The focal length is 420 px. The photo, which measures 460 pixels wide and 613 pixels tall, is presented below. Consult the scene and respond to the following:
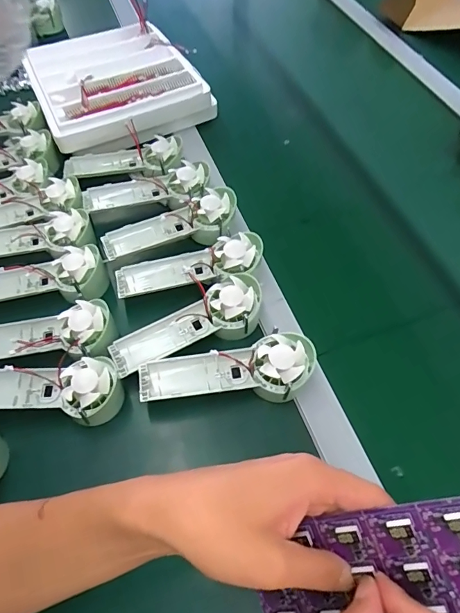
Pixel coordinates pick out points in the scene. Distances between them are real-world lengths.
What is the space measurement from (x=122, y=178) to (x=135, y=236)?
0.109 meters

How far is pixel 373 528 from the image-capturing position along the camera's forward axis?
0.810 ft

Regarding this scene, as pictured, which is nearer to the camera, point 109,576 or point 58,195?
point 109,576

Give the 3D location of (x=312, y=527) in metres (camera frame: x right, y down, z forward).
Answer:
(0.050, 0.134, 0.260)

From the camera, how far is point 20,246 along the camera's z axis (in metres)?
0.541

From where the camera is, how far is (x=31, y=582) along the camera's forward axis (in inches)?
10.63

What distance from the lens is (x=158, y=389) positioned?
0.439 m

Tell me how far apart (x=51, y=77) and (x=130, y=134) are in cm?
19.7

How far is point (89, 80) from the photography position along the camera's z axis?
0.670 m

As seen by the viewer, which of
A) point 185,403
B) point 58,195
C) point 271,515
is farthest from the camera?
point 58,195

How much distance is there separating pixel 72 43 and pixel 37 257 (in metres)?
0.485

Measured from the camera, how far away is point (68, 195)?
0.567 m

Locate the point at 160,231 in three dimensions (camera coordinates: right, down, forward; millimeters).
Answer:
(-92, -98, 549)

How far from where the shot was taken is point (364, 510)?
0.248m

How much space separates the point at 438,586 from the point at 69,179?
1.912ft

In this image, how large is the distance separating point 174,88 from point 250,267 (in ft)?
1.166

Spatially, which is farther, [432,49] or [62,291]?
[432,49]

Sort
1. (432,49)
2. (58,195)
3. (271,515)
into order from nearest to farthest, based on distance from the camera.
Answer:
(271,515) < (58,195) < (432,49)

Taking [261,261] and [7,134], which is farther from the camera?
[7,134]

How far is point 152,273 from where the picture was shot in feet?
1.700

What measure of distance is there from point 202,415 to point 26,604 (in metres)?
0.226

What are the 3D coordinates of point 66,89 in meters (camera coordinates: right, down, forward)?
(-0.262, -0.349, 0.662)

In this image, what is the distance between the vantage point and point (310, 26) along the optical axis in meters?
1.552
